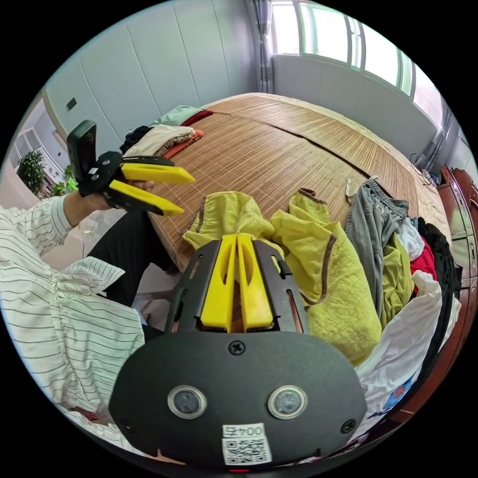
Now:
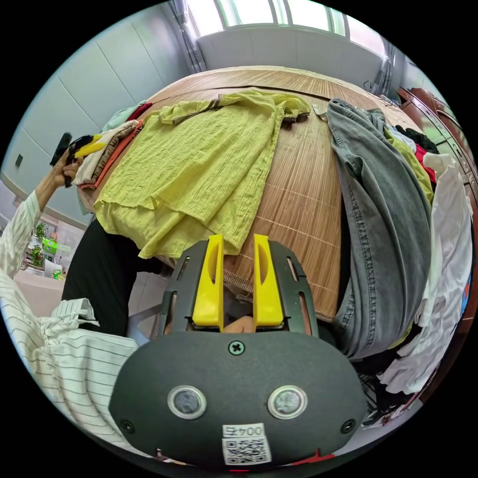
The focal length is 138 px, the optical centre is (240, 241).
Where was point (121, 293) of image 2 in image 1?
[138, 278]
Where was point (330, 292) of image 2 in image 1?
hidden
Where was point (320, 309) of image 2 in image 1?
hidden
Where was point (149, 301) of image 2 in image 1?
[149, 284]
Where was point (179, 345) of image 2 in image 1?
on the gripper
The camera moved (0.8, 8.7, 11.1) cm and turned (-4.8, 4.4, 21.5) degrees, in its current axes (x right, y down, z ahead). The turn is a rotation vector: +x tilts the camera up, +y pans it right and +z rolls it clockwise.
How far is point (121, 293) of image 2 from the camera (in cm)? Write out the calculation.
Match in image 1: (138, 278)
Lens distortion: too large to triangulate
Depth by eye ≈ 30.7 cm
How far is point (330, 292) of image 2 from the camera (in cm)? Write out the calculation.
Match in image 1: hidden, so can't triangulate
Depth by eye ≈ 17.6 cm
